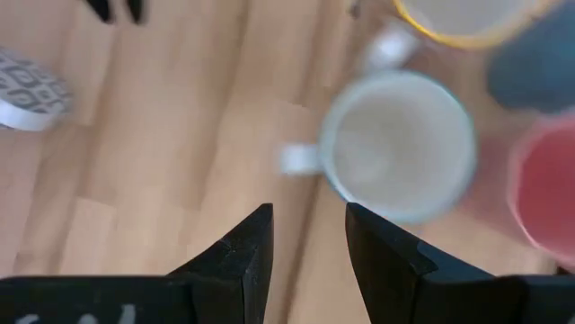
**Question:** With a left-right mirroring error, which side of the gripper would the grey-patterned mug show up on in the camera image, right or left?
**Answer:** right

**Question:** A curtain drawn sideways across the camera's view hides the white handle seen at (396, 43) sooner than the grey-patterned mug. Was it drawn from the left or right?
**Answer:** right

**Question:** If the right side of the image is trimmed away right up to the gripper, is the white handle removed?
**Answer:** yes

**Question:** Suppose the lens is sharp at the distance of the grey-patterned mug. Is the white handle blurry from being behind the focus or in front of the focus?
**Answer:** in front of the focus

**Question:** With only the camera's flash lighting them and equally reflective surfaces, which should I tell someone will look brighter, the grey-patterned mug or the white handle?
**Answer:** the white handle

